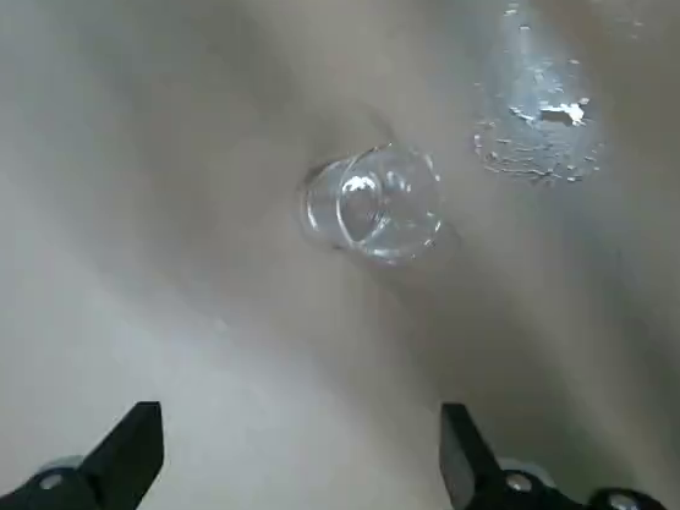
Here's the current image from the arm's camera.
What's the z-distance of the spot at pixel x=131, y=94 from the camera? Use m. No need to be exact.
I'd say 0.41m.
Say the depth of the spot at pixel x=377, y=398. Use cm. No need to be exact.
Its depth is about 52cm.
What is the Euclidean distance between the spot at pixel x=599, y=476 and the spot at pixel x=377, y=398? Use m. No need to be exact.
Just about 0.35m.
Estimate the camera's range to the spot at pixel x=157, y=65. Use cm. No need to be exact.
The camera is 42cm from the spot at pixel x=157, y=65.
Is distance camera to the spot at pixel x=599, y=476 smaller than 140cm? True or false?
true
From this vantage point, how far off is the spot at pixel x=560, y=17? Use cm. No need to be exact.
Around 54cm.
